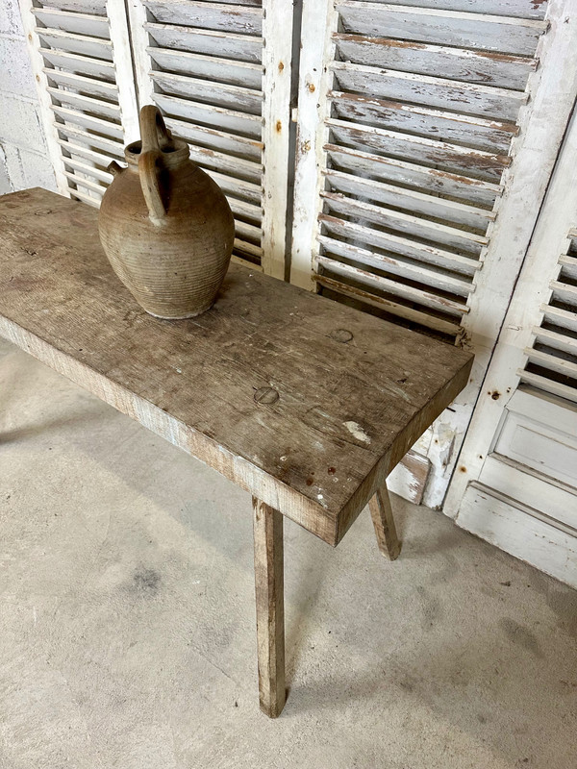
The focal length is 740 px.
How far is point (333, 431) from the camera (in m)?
1.177
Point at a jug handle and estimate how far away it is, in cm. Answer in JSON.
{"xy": [152, 160], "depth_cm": 122.7}
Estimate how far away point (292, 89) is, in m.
1.500
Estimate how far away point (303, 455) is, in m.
1.137
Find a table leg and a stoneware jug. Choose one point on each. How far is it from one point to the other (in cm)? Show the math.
Table leg: at (270, 607), depth ≈ 128.5 cm
Stoneware jug: at (165, 224), depth ≈ 125.8 cm
Gap across the image ≈ 68.5 cm
Depth gap = 128.5 - 125.8 = 2.7 cm
Total distance = √(gap across the image² + depth gap²) = √(68.5² + 2.7²) = 68.6 cm
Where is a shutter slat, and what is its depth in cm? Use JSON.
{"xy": [437, 60], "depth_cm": 130.5}
